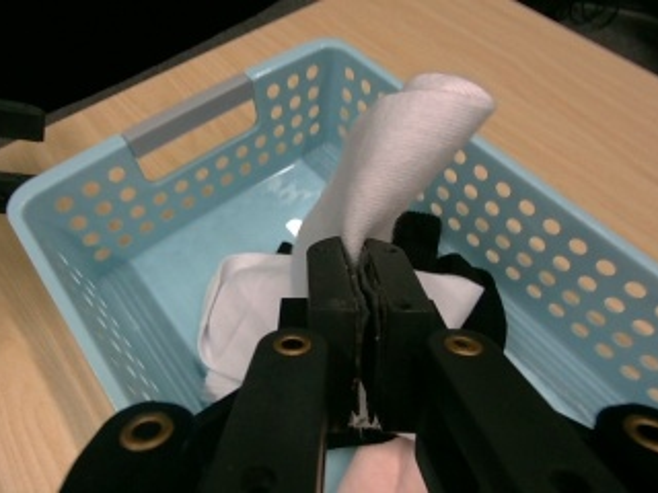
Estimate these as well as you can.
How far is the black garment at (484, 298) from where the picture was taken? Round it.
Roughly 25 cm from the viewpoint.
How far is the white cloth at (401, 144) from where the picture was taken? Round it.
Roughly 10 cm from the viewpoint.
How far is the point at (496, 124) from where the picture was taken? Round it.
Roughly 36 cm from the viewpoint.
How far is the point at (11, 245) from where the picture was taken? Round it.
Roughly 29 cm from the viewpoint.
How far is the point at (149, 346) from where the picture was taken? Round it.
Roughly 25 cm from the viewpoint.
